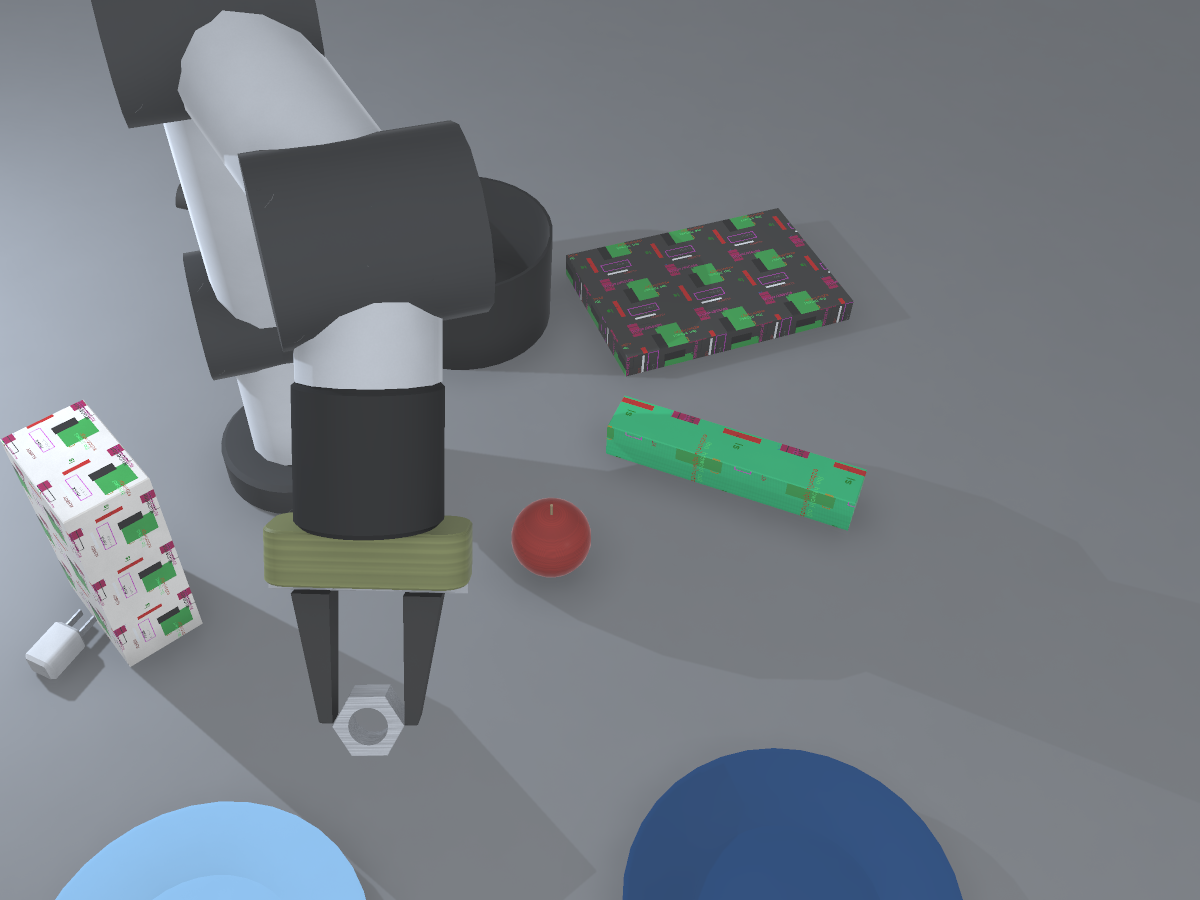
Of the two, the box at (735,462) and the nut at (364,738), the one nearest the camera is the nut.
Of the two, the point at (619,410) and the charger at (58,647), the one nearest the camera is the charger at (58,647).
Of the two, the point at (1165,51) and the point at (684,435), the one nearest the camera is the point at (684,435).
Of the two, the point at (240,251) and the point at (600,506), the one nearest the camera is the point at (240,251).
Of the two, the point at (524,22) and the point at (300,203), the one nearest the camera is the point at (300,203).
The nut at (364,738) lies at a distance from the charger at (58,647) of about 14.1 inches.
